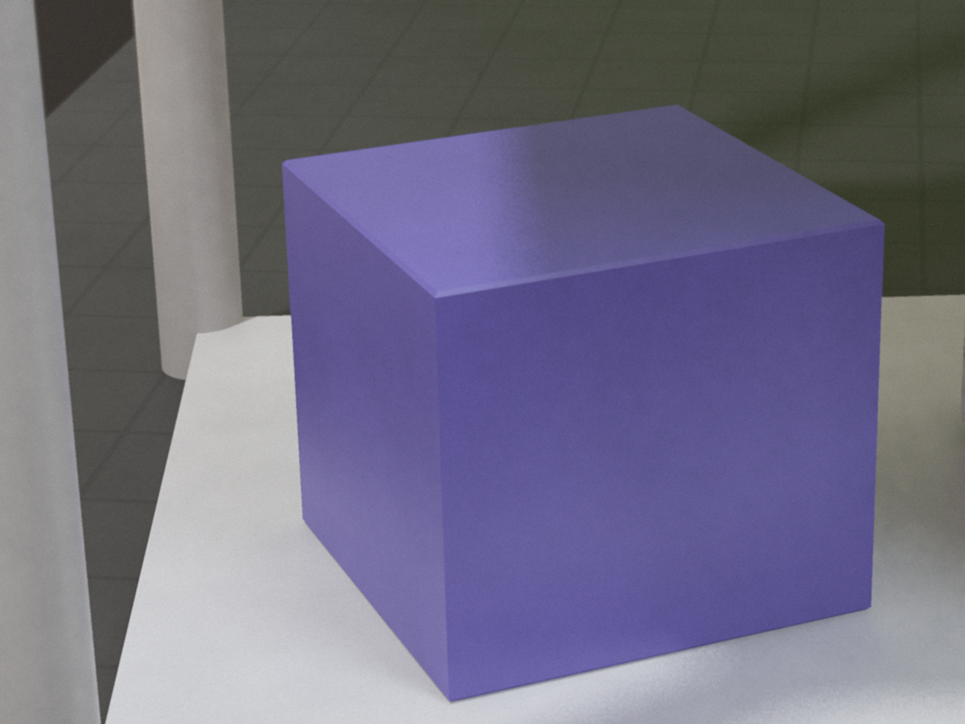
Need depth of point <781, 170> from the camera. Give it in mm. 502 mm.
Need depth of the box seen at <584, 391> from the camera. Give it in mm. 461 mm.
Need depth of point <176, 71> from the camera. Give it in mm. 627 mm.
